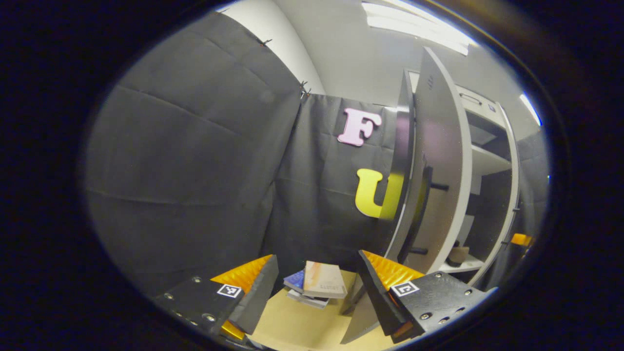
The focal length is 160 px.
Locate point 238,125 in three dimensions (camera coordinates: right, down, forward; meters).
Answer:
(-0.361, -0.285, 0.669)

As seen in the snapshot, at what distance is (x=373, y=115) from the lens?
1081mm

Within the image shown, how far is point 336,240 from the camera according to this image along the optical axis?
93.2cm

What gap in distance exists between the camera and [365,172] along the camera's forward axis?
3.203 feet

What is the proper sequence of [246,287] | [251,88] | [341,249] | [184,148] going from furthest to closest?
1. [341,249]
2. [251,88]
3. [184,148]
4. [246,287]

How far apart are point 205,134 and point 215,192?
290 mm

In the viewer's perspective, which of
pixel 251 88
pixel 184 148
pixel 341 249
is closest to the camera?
pixel 184 148

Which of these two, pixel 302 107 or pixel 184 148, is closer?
pixel 184 148

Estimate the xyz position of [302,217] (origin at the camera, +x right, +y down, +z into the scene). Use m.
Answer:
(-0.063, 0.308, 0.983)

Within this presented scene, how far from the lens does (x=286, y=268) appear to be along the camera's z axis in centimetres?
89.6

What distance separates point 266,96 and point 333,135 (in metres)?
0.575

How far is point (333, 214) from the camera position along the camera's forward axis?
97.2cm

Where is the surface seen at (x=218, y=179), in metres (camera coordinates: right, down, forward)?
(-0.420, 0.018, 0.611)

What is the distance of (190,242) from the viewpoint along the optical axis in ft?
1.506

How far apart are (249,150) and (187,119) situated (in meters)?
0.405

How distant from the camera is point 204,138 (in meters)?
0.508

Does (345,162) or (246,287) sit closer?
(246,287)

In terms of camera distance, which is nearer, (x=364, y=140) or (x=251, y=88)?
(x=251, y=88)

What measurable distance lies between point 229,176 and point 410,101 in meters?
0.819

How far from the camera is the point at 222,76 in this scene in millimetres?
478

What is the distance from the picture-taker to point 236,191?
2.366 feet

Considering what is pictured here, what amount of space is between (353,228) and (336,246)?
176 mm

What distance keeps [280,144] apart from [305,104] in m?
0.498
